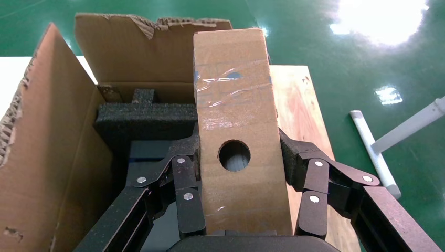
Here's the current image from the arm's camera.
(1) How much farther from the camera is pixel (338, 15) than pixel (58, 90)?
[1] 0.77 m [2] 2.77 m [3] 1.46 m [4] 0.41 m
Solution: 3
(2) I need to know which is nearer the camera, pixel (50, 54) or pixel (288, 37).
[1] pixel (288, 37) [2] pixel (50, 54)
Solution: 2
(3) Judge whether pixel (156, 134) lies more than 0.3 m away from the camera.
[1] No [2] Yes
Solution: 2
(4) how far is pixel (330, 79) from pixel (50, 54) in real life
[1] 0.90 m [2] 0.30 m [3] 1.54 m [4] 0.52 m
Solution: 3
